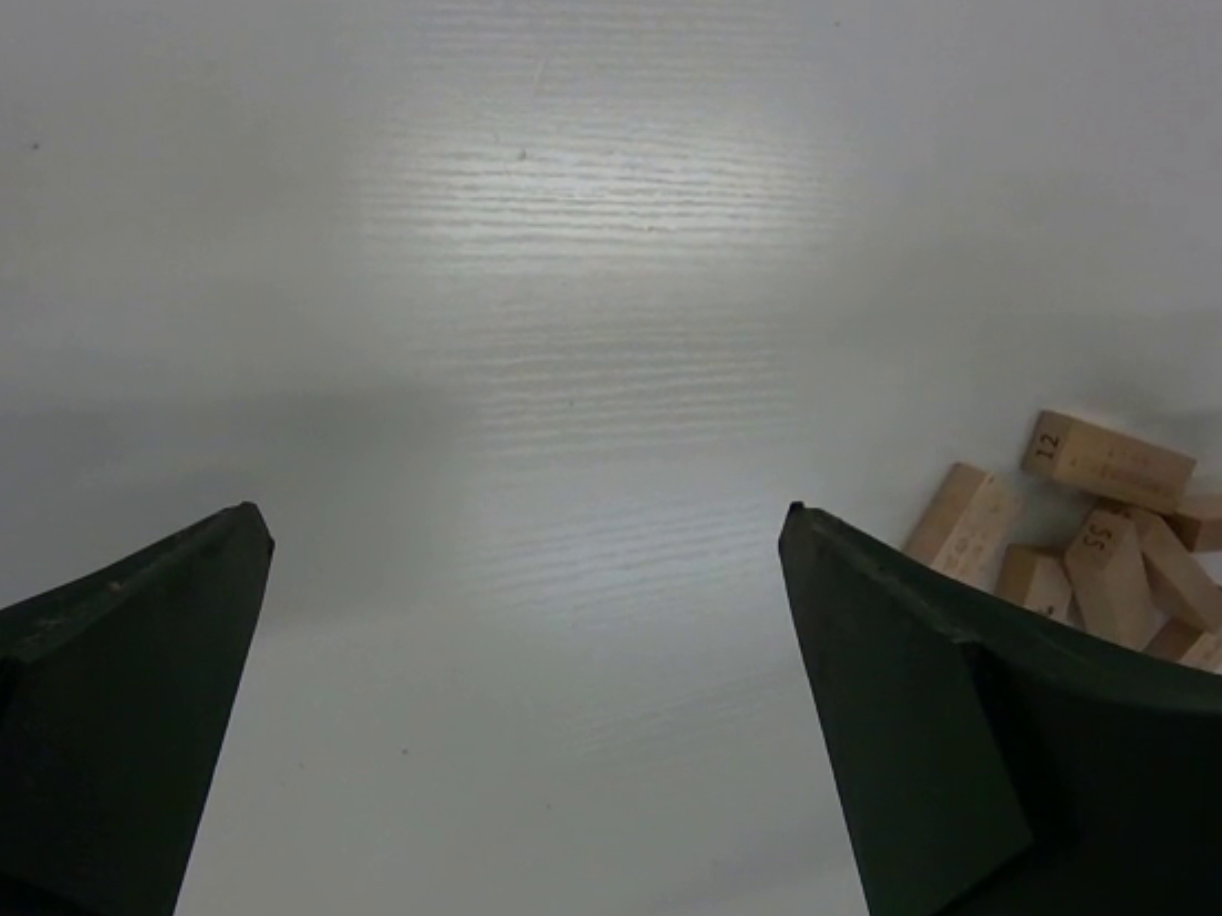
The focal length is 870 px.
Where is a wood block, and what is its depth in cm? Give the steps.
Location: (1078, 453)
Endpoints: (1098, 495), (1118, 434)
Apparent span = √((1118 − 1098)² + (495 − 434)²) = 64 px
Physical span ≈ 2.4 cm
Depth = focal length × physical span / apparent span = 870 × 2.4 / 64 = 32.6 cm
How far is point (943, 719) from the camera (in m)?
0.090
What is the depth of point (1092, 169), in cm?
30.6
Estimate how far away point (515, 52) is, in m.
0.230
